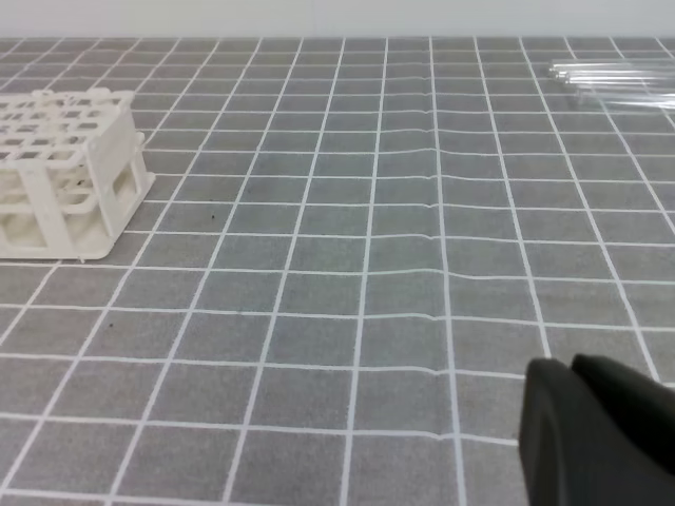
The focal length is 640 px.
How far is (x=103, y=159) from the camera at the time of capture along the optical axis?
38.3 cm

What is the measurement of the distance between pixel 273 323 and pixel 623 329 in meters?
0.177

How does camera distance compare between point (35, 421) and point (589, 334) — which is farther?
point (589, 334)

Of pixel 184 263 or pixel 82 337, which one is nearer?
pixel 82 337

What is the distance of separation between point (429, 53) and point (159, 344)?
45.6 cm

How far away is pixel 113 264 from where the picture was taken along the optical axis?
1.263 ft

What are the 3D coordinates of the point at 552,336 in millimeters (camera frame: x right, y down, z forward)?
(112, 33, 321)

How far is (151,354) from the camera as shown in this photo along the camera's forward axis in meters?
0.322

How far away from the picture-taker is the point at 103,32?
738mm

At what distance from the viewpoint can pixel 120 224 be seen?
407mm

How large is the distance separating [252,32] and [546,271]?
1.585 feet

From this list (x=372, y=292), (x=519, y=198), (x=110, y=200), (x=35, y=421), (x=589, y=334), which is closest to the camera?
(x=35, y=421)

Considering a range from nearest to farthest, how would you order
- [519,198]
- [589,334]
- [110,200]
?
[589,334] → [110,200] → [519,198]

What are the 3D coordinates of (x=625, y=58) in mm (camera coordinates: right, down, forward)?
(288, -204, 621)

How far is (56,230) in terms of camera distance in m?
0.377

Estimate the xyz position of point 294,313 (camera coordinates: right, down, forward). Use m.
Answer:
(-0.017, 0.023, 0.342)

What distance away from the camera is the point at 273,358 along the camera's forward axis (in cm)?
31.6

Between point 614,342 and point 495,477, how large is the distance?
0.106 m

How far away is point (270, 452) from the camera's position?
0.890 ft

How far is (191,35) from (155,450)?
567 millimetres

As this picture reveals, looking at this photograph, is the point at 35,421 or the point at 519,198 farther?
the point at 519,198

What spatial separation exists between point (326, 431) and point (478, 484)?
6.6 cm

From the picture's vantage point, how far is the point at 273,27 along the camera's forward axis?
708mm
